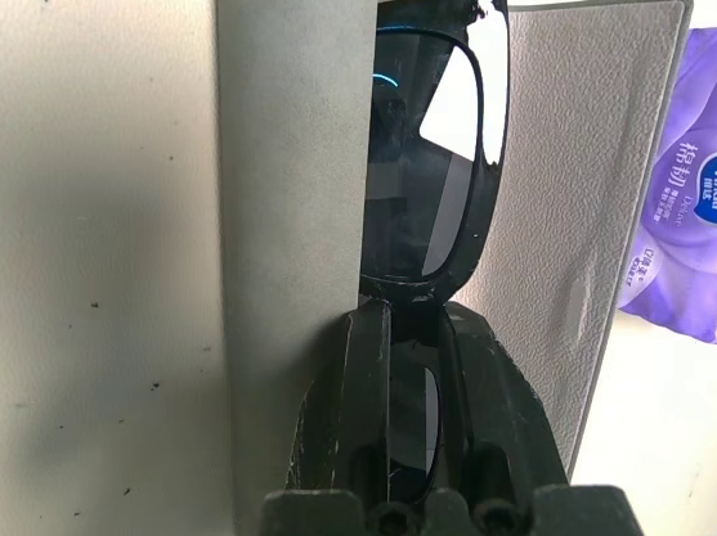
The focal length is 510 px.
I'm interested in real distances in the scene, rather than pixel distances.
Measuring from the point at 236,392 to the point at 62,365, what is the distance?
4.1 centimetres

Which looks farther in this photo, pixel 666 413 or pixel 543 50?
pixel 666 413

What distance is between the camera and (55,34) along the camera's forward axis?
0.282 ft

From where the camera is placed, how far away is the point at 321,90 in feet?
0.32

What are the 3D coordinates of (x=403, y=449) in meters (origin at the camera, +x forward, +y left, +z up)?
(0.128, -0.012, -0.046)

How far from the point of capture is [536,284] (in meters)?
0.15

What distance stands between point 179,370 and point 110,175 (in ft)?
0.16

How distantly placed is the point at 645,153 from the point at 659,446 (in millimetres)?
398

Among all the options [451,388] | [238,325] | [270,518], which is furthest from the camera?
[238,325]

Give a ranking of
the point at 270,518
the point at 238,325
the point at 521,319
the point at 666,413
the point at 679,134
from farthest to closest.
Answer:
the point at 666,413, the point at 679,134, the point at 521,319, the point at 238,325, the point at 270,518

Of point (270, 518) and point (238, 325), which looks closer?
point (270, 518)

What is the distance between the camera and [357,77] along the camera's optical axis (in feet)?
0.33

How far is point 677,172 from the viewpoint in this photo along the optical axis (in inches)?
7.92

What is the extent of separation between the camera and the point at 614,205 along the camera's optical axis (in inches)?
4.99

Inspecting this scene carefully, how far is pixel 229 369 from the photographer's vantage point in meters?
0.13

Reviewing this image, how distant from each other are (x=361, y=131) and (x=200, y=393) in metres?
0.07

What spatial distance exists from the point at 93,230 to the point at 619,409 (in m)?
0.33

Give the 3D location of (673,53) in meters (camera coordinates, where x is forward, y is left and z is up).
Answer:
(0.111, -0.069, 0.047)

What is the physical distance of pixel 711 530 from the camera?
0.78 metres

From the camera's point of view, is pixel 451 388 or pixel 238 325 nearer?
pixel 451 388

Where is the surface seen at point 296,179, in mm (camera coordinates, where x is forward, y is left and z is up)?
(104, 13, 18)

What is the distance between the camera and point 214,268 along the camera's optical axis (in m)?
0.12
